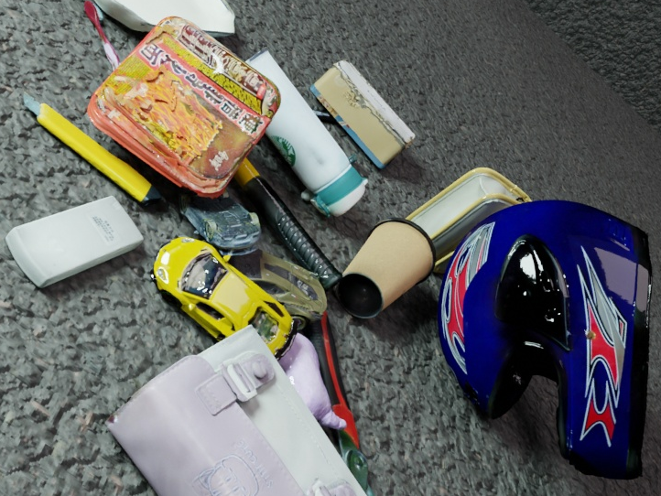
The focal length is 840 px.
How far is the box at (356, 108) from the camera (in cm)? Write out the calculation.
Opposite edges: (326, 71), (399, 153)
True size across the line of sight ~ 16.7 cm
Size in the image = sqrt((399 - 326)**2 + (153 - 71)**2) = 110 px
Distance = focal length * true size / size in the image = 840 * 16.7 / 110 = 127.5 cm
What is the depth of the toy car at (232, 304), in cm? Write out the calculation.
Opposite edges: (160, 249), (285, 349)
True size across the line of sight ~ 15.3 cm
Size in the image = sqrt((285 - 160)**2 + (349 - 249)**2) = 160 px
Distance = focal length * true size / size in the image = 840 * 15.3 / 160 = 80.3 cm
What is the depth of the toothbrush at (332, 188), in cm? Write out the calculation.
Opposite edges: (302, 197), (353, 160)
True size across the line of sight ~ 8.5 cm
Size in the image = sqrt((353 - 302)**2 + (197 - 160)**2) = 63 px
Distance = focal length * true size / size in the image = 840 * 8.5 / 63 = 113.3 cm
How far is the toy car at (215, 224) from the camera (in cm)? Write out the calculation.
Opposite edges: (183, 194), (256, 249)
True size across the line of sight ~ 9.4 cm
Size in the image = sqrt((256 - 183)**2 + (249 - 194)**2) = 91 px
Distance = focal length * true size / size in the image = 840 * 9.4 / 91 = 86.8 cm
